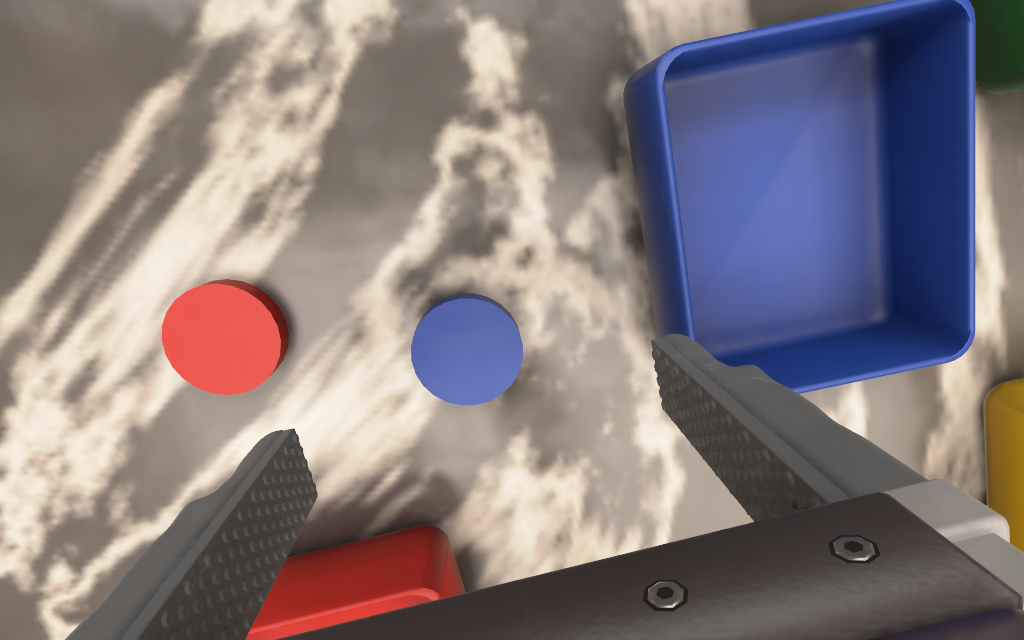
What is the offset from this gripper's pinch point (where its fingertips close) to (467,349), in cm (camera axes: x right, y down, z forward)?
(-0.8, -1.9, 4.9)

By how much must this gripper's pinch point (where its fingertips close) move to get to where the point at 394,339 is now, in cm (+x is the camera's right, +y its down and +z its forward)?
(-3.8, -2.3, 5.6)

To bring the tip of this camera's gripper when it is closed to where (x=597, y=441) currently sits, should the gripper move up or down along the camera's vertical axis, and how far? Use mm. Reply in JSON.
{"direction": "down", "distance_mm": 22}

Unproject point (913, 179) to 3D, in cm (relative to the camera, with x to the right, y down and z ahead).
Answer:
(14.6, -5.1, 21.5)

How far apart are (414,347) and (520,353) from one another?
0.04 metres

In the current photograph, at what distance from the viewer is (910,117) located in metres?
0.21

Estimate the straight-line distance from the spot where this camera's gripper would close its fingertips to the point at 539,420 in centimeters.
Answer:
7.3

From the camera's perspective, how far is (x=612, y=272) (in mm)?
238

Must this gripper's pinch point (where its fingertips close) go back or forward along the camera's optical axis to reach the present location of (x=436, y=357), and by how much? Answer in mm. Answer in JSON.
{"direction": "forward", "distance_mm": 49}

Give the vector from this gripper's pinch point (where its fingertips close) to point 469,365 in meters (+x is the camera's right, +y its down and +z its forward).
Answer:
(-0.007, -0.013, 0.050)

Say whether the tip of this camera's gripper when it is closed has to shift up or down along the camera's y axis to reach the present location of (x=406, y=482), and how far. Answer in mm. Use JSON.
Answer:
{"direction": "down", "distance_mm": 39}

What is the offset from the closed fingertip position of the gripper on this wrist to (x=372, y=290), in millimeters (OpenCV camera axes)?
(-46, -42, 51)

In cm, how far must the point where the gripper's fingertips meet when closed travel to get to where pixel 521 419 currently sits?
7.0

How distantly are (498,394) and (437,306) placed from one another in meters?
0.04

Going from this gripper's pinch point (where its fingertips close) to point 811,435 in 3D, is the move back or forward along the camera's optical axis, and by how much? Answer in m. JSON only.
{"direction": "back", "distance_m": 0.077}

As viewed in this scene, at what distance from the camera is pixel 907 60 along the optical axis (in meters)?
0.21

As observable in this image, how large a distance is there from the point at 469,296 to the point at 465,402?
0.140 feet

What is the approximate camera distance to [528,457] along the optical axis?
0.26 metres

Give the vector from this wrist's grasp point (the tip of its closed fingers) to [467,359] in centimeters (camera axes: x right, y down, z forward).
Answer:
(-0.8, -1.5, 5.0)

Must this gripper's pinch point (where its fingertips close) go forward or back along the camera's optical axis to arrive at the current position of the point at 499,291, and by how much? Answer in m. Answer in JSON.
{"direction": "forward", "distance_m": 0.054}
